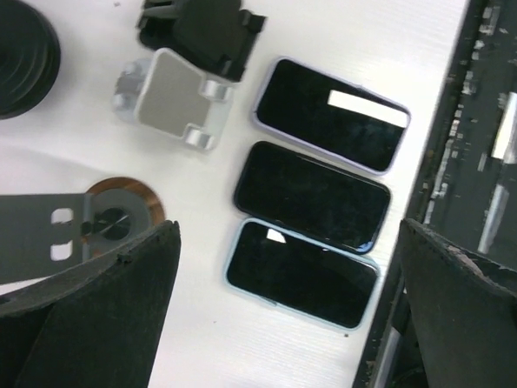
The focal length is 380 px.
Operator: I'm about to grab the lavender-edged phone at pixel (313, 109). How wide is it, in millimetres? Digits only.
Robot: 73
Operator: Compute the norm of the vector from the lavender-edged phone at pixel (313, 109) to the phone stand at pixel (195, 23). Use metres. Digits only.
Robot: 0.135
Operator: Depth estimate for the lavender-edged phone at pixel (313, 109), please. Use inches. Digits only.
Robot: 14.8
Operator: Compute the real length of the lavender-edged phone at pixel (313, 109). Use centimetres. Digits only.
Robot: 14.8
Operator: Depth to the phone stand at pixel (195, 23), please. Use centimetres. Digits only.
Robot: 30.4
